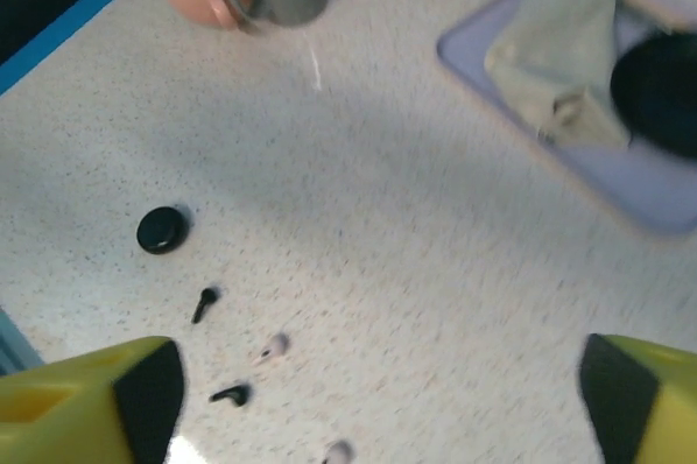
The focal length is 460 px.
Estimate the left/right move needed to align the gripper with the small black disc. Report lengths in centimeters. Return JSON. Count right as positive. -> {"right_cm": -21}
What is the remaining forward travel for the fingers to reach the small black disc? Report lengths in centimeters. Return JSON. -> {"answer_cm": 31}
